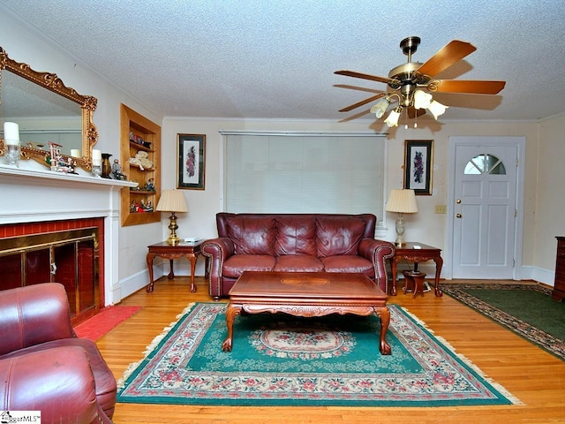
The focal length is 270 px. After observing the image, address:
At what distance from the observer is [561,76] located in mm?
2580

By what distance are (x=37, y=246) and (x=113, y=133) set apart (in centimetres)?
142

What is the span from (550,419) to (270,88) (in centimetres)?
323

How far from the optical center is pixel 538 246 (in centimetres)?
393

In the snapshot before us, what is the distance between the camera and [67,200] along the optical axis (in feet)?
7.54

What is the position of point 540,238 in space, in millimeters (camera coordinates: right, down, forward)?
(3702, 386, 3906)

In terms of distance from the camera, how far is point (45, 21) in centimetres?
191

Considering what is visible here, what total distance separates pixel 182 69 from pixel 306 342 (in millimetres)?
2646

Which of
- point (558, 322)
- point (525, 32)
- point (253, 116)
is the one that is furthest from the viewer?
point (253, 116)

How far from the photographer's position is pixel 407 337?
2.22m

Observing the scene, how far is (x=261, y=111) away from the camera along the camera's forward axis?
3.69m

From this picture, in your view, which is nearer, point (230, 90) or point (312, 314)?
point (312, 314)

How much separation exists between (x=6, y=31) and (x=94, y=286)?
209cm

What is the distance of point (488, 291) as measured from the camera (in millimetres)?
3469

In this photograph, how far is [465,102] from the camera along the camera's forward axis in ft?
10.7

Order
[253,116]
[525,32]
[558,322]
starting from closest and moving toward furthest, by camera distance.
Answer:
1. [525,32]
2. [558,322]
3. [253,116]

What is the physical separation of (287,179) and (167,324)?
2446 mm

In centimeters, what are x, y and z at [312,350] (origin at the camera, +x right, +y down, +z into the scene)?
(22, 103, 203)

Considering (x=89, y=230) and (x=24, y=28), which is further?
(x=89, y=230)

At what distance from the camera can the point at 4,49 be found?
179 centimetres

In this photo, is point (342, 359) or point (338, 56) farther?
point (338, 56)

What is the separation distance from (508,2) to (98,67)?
10.6 ft

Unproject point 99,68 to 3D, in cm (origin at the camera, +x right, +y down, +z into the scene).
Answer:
(-173, -135, 257)
